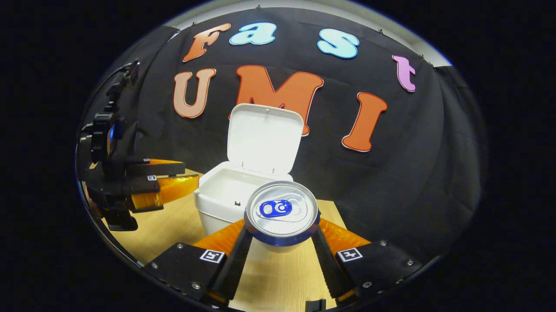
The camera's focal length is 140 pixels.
Estimate the distance between the camera and the point at <332, 60>. Report lengths in centimetres.

37.0 centimeters

Give a pixel on a pop can, and its distance along the optical axis in centimetres.

<281, 213>, 10.3 centimeters

